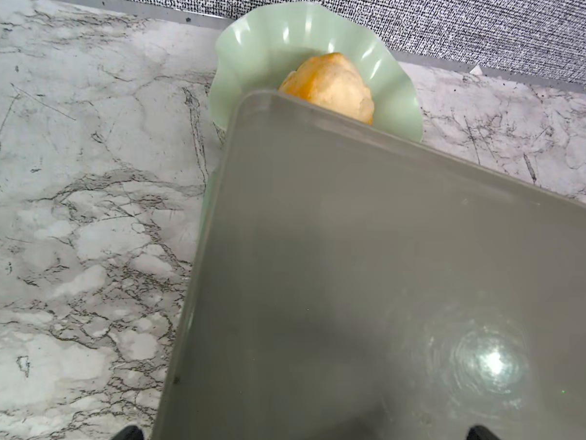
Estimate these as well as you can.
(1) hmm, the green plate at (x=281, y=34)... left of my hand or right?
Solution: Left.
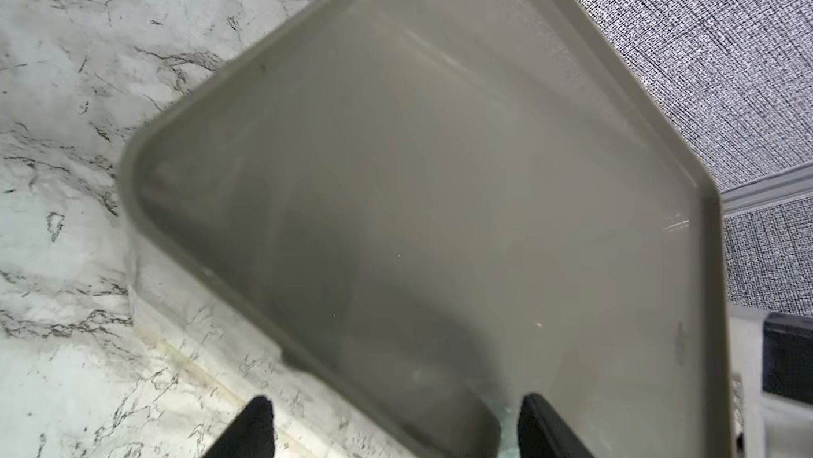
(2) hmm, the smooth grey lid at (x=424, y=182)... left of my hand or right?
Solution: Right.
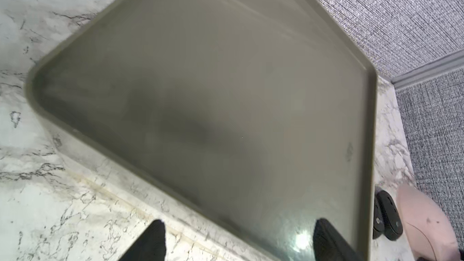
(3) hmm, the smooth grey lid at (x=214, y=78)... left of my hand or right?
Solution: Left.
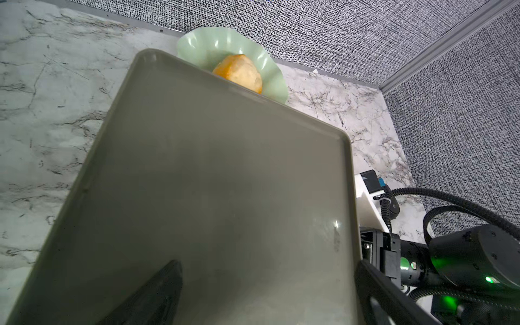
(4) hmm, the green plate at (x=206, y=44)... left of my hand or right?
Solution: Left.
